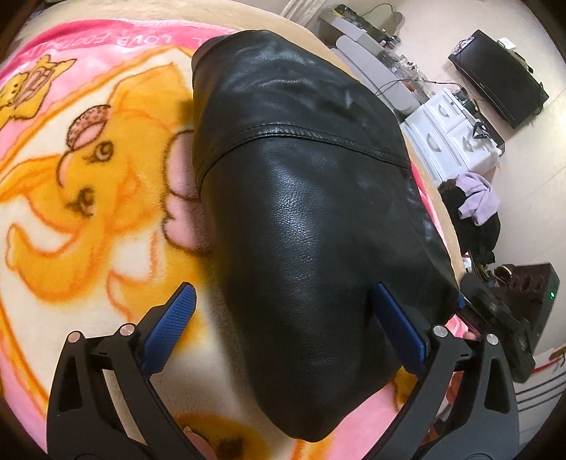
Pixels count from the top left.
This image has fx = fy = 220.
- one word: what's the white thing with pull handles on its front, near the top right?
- Drawers
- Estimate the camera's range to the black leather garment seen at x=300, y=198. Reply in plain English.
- From the viewpoint of this photo, the black leather garment seen at x=300, y=198 is 0.097 metres away.
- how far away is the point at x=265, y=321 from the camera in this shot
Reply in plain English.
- The camera is separated from the point at x=265, y=321 by 0.089 metres.
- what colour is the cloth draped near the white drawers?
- It's light purple.
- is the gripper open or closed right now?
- The gripper is open.
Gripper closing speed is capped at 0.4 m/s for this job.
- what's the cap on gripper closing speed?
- 0.4 m/s
